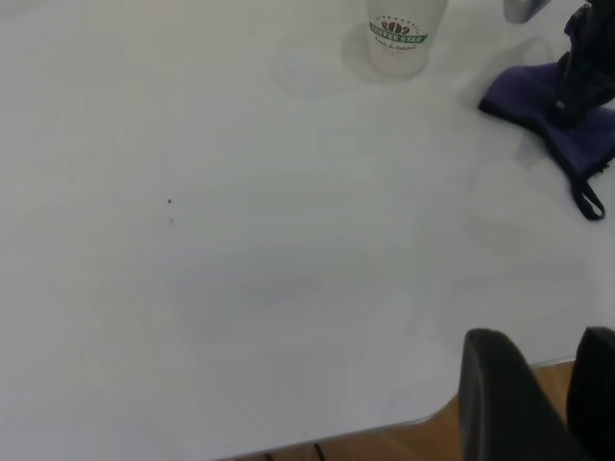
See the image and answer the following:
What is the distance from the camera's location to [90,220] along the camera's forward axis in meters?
0.54

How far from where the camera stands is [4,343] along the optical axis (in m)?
0.49

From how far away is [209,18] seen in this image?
2.112 feet

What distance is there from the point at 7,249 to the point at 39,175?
0.256 feet

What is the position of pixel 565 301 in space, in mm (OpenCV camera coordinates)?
(207, 53, 489)

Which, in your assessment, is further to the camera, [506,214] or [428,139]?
[428,139]

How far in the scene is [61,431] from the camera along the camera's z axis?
454 millimetres

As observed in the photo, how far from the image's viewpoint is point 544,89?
0.57m

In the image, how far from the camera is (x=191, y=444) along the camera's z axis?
44.7 cm

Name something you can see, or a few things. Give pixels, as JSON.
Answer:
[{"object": "wooden floor", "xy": [384, 444]}]

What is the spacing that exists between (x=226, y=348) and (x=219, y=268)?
72 mm

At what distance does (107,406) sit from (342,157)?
29.7 cm

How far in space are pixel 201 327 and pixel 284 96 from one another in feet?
0.82

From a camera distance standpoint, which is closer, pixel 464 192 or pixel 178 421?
pixel 178 421

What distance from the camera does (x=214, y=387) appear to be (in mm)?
466

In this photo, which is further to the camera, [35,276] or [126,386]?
[35,276]

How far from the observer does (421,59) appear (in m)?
0.58

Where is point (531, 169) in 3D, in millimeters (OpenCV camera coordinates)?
(201, -63, 547)
